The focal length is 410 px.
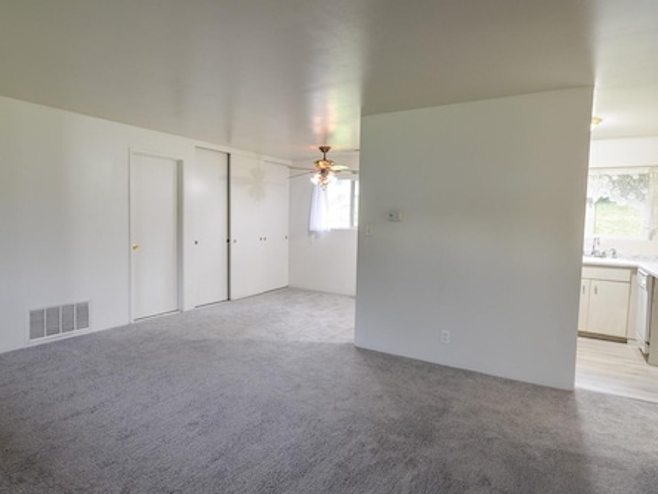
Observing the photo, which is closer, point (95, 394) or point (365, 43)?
point (365, 43)

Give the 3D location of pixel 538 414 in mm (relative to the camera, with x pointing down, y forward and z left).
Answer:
(1174, 3082, -1441)

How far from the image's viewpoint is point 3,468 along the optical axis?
2.00m

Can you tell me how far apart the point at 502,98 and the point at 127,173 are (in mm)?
3992

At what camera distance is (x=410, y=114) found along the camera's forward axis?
4.00 metres

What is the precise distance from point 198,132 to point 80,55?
245 cm

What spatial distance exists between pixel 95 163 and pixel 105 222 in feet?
2.21

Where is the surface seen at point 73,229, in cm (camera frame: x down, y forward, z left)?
(-18, 407, 276)

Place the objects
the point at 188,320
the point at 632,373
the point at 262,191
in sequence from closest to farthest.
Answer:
1. the point at 632,373
2. the point at 188,320
3. the point at 262,191

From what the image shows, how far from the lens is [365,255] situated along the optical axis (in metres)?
4.29

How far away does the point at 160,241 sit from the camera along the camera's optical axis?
5.24 meters

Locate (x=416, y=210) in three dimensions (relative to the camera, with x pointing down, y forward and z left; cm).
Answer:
(-35, 403, -80)

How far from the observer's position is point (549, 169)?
3508 mm

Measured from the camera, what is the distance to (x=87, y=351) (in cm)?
376

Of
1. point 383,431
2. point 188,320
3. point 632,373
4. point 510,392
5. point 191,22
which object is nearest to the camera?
point 191,22

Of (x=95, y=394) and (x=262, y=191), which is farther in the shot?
(x=262, y=191)

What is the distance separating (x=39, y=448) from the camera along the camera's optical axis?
2.19 meters

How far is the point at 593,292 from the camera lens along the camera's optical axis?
200 inches

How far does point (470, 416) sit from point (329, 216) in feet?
15.4

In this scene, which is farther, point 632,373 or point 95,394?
point 632,373

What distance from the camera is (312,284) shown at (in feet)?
24.5

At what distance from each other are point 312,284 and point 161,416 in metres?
4.89

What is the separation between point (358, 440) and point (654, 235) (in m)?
4.83
